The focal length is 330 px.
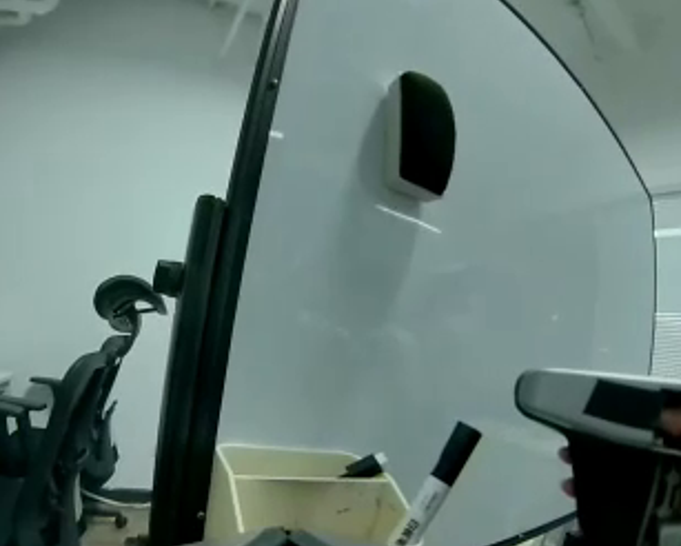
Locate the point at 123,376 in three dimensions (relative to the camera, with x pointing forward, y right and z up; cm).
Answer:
(143.4, -111.5, -48.7)

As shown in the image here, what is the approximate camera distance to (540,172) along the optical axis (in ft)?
1.531

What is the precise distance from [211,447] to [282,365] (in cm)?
7.8

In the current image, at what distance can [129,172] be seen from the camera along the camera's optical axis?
1603mm

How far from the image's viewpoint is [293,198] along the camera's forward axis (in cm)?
25.7

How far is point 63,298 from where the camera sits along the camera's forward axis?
1.332 metres

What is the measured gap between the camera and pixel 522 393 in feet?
0.571

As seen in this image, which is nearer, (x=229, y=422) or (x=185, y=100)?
(x=229, y=422)

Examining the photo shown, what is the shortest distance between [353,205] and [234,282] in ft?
0.395

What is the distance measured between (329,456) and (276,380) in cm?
7.7

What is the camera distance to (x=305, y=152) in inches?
10.56

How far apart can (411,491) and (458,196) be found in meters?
0.299

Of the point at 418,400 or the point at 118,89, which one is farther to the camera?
the point at 118,89

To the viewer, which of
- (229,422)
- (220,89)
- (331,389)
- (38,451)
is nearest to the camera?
(229,422)

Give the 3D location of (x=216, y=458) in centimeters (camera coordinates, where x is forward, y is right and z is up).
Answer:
(18.2, -7.9, -11.7)

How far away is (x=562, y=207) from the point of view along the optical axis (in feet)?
1.621

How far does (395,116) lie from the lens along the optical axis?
0.300m
